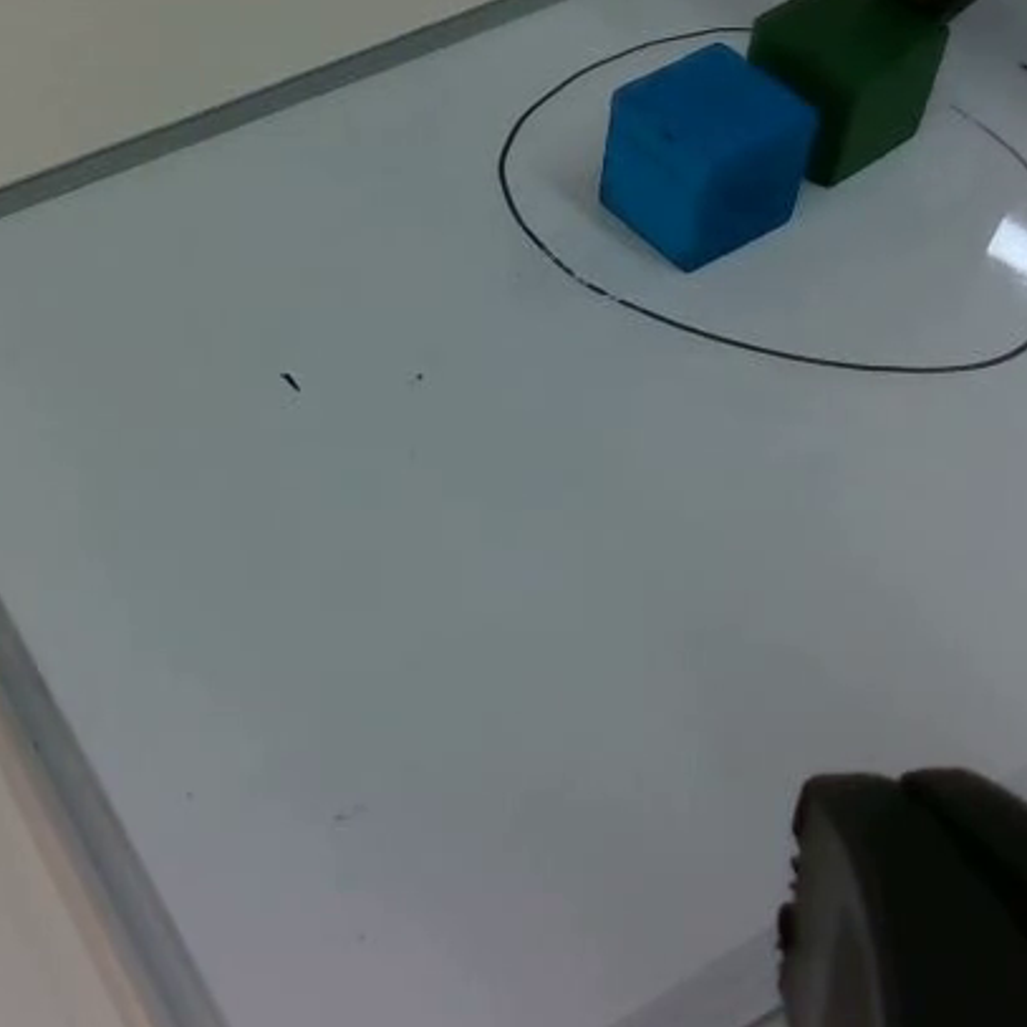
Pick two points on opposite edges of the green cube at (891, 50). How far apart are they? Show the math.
True span ≈ 5.6 cm
Edges: (802, 97), (943, 24)
Span in the image = √((943 - 802)² + (97 - 24)²) = 159 px
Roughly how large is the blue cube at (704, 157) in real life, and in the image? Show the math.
True span ≈ 7.8 cm
Edges: (617, 91), (786, 218)
Span in the image = √((786 - 617)² + (218 - 91)²) = 211 px
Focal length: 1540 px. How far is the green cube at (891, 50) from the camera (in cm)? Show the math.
Distance = focal length × true span / span in the image = 1540 × 5.6 / 159 = 54.2 cm
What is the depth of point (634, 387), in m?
0.517
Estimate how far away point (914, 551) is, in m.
0.469
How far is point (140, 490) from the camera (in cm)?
49.9
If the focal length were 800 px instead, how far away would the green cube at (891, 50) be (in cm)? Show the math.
Distance = focal length × true span / span in the image = 800 × 5.6 / 159 = 28.2 cm
